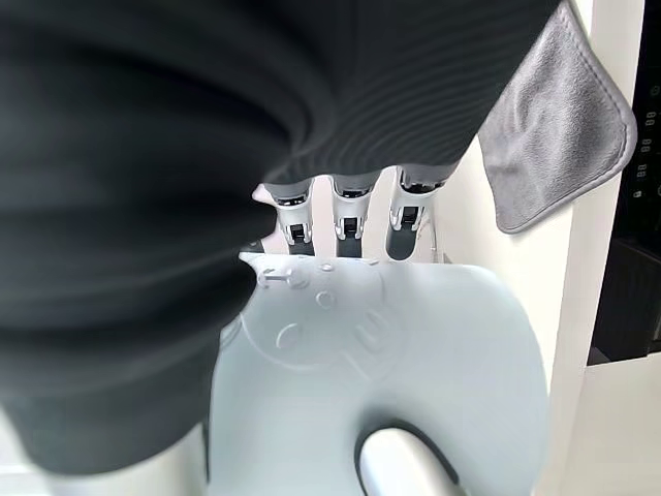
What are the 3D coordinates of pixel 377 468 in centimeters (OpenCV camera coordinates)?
(1.4, 4.7, 7.5)

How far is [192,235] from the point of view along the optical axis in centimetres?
5.8

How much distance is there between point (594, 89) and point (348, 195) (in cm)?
27.7

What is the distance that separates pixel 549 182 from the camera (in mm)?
338

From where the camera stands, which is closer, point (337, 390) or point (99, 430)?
point (99, 430)

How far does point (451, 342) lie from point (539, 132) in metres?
0.341

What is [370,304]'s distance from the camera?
101mm

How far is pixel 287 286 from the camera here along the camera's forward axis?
0.104 metres

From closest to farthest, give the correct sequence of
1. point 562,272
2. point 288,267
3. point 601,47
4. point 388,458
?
1. point 388,458
2. point 288,267
3. point 601,47
4. point 562,272

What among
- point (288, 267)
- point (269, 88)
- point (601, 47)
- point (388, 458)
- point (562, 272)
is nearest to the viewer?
point (269, 88)

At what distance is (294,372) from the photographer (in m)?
0.092

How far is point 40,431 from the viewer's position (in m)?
0.060

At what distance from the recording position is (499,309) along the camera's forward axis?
101mm

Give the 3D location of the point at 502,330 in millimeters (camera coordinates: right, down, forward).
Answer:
(57, 20, 99)

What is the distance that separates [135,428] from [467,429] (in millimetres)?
80

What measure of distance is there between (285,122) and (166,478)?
0.082 metres

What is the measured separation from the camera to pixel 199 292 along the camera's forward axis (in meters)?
0.065

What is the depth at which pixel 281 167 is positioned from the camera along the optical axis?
0.251 feet

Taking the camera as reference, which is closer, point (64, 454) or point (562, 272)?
point (64, 454)

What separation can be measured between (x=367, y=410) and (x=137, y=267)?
67mm

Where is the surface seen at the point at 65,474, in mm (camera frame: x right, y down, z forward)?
(-51, 43, 65)
